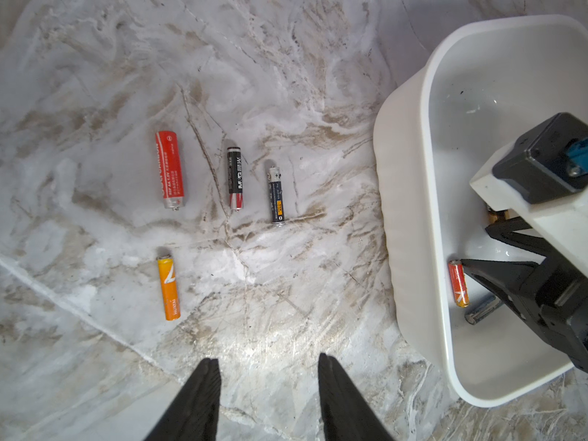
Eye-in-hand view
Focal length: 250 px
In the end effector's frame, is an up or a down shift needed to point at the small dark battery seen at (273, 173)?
up
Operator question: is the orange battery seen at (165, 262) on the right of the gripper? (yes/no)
no
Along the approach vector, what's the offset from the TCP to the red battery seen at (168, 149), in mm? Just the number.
107
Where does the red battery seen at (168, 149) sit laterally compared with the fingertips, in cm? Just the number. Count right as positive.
-6.8
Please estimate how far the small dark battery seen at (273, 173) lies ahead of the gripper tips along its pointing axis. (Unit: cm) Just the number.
12.2
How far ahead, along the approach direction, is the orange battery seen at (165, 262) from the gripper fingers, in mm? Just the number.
83
